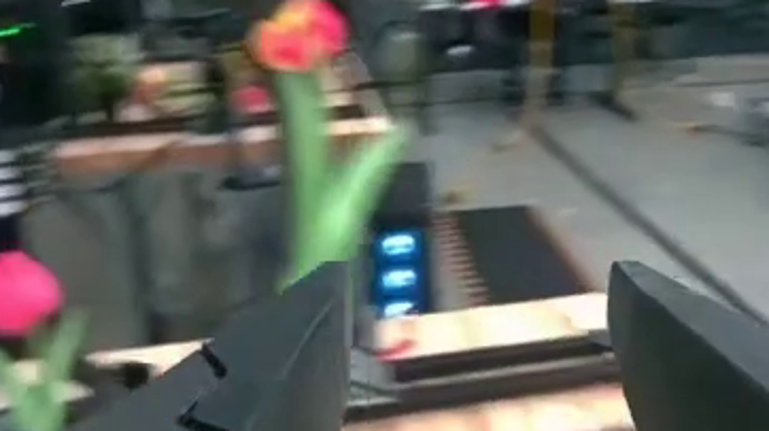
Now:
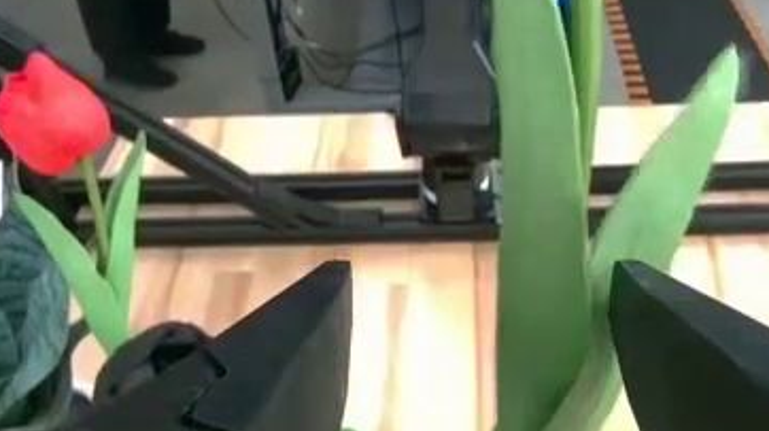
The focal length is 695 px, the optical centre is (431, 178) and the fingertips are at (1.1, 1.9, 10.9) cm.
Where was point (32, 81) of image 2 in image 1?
[8, 268]
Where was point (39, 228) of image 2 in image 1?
out of view
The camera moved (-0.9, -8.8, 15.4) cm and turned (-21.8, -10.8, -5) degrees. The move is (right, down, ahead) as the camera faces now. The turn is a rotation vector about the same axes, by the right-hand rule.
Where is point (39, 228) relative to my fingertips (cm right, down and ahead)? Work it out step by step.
Match in image 1: out of view, so can't triangulate
Depth: about 28.1 cm
Right of the camera: about -16.0 cm
Down from the camera: about 2.0 cm
Offset = (right, down, depth) - fingertips = (-16.0, 2.0, 28.1) - (1.1, 1.9, 10.9) = (-17.1, 0.1, 17.2) cm
Between the fingers? no
